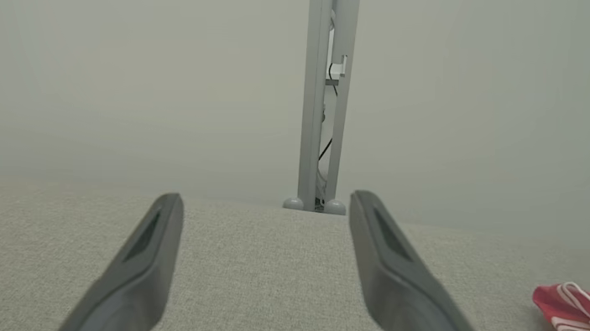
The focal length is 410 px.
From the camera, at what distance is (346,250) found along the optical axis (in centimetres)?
39.0

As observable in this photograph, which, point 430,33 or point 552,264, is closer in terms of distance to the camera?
point 552,264

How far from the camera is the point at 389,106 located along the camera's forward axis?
2.269 ft

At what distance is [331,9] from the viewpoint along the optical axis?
2.144ft

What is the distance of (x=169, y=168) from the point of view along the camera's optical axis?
76.1cm

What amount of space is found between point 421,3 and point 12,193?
604mm

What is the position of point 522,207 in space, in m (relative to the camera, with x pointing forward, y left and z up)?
(0.728, -0.381, -0.071)

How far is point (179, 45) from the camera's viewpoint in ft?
2.22

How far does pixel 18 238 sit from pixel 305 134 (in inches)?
18.55

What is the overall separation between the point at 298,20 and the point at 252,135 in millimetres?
205

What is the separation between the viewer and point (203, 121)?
723 mm

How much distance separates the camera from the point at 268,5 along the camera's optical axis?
0.65 m

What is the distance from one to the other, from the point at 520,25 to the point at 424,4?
0.459 ft

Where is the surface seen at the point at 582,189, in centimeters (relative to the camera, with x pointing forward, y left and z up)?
(70.3, -46.4, -4.0)

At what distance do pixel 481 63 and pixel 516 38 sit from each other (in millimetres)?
56

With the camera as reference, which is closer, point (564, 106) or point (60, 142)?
point (564, 106)

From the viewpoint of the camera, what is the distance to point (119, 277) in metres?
0.08

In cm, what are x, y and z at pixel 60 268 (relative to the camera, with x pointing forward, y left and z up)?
(31.8, 18.8, -8.3)

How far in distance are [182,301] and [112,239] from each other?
4.47 inches

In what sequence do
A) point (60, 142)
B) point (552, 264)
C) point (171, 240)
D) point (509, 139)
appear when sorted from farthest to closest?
point (60, 142)
point (509, 139)
point (552, 264)
point (171, 240)

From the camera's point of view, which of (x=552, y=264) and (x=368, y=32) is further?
(x=368, y=32)

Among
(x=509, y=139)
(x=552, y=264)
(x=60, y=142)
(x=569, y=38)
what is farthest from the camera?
(x=60, y=142)

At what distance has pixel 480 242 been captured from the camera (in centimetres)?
43.8
